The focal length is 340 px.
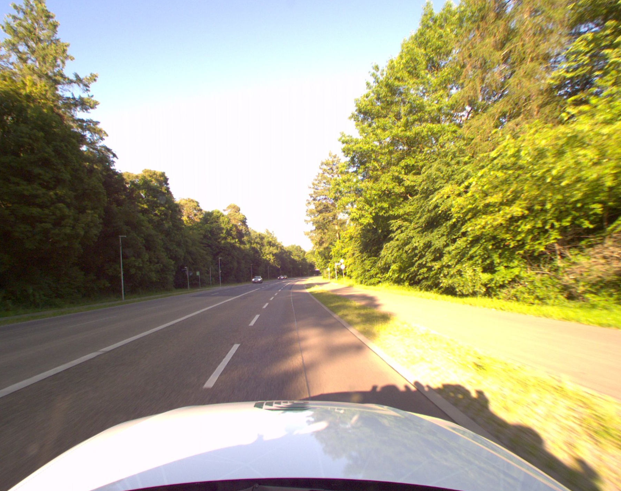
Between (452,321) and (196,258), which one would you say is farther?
(196,258)

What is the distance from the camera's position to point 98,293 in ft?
88.2

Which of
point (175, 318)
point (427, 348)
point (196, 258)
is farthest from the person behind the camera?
point (196, 258)

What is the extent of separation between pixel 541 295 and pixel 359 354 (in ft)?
31.7

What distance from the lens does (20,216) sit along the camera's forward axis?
16.9 meters

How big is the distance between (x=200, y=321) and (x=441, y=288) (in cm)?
1497

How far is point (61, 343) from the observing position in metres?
7.60

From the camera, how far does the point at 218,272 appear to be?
69.4 meters

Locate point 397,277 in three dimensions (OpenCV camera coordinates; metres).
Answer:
(7.77, 3.03, 31.70)

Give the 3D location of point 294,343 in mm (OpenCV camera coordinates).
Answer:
(-401, 2253, 7652)

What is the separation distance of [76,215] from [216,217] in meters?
51.7

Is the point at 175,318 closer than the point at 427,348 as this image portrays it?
No

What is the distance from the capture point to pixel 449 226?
1731 cm

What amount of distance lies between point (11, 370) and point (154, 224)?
39224 millimetres

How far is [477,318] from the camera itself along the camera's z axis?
10828 mm

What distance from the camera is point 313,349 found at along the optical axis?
23.3ft

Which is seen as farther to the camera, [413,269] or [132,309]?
[413,269]

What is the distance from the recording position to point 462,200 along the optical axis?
1460cm

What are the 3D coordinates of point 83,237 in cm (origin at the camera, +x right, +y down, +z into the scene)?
(-1524, -52, 2109)

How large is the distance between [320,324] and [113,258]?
965 inches

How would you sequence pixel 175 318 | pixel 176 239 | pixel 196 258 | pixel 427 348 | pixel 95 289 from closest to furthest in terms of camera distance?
1. pixel 427 348
2. pixel 175 318
3. pixel 95 289
4. pixel 176 239
5. pixel 196 258

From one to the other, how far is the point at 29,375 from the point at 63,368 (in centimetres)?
49

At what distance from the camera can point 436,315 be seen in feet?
39.6
